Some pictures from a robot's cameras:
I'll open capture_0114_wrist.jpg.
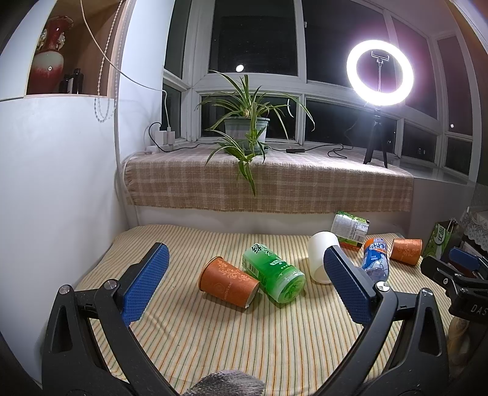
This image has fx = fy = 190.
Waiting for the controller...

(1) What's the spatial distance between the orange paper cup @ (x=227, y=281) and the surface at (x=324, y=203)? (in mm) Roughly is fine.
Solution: 351 mm.
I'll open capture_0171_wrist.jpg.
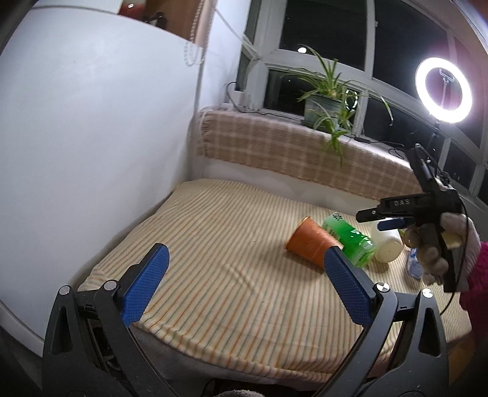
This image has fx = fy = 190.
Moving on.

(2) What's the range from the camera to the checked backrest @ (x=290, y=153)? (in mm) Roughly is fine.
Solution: 491 mm.
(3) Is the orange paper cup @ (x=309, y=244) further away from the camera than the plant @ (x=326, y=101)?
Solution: No.
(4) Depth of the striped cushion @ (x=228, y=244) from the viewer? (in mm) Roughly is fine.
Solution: 329 mm.
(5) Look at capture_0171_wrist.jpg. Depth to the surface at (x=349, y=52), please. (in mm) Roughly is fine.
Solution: 840 mm.
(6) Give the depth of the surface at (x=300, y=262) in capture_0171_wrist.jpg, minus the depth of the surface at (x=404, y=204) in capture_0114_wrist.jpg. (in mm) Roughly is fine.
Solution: -162 mm.
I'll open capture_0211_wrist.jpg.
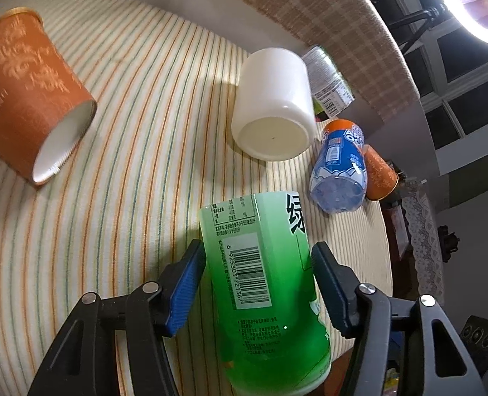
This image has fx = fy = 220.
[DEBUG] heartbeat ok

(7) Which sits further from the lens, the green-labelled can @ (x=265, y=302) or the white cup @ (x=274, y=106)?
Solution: The white cup.
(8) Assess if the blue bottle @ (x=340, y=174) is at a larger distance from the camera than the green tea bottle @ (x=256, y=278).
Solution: Yes.
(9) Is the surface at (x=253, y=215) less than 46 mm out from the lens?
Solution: No.
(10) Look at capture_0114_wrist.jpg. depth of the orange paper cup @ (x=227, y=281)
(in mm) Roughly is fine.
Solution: 272 mm.
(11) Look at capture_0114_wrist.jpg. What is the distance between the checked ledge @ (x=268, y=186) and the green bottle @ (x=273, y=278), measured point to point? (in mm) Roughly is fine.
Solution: 253 mm.
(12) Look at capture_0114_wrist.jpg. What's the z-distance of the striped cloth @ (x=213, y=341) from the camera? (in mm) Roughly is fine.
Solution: 212 mm.
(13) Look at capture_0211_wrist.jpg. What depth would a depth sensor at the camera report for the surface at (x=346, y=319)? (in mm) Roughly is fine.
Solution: 67 mm.
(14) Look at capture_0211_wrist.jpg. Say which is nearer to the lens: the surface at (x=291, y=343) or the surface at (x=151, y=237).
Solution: The surface at (x=291, y=343).
